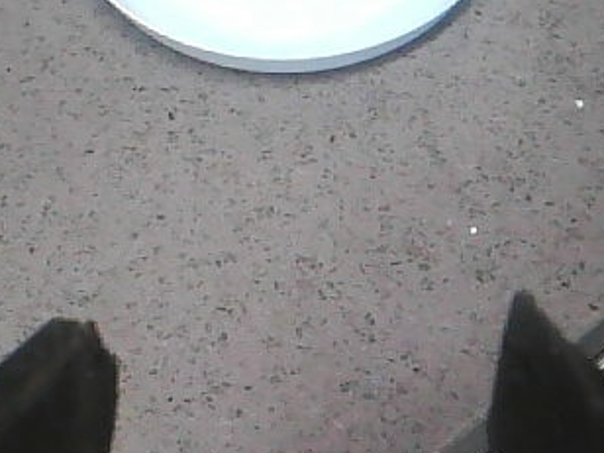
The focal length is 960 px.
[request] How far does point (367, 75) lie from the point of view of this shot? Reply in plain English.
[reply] The camera sees point (367, 75) at a depth of 37.1 centimetres.
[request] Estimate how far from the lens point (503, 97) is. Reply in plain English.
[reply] The z-distance from the camera to point (503, 97) is 36.6 centimetres.
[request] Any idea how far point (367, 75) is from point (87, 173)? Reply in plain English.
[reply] distance from point (367, 75) to point (87, 173) is roughly 11.3 centimetres
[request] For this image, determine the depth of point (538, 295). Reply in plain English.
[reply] Along the camera's viewing axis, point (538, 295) is 32.4 centimetres out.
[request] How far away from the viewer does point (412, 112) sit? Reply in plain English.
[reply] From the viewpoint of this photo, point (412, 112) is 36.2 centimetres away.
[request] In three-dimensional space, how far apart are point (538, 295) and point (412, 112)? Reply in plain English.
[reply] Between point (538, 295) and point (412, 112), the distance is 8.5 centimetres.
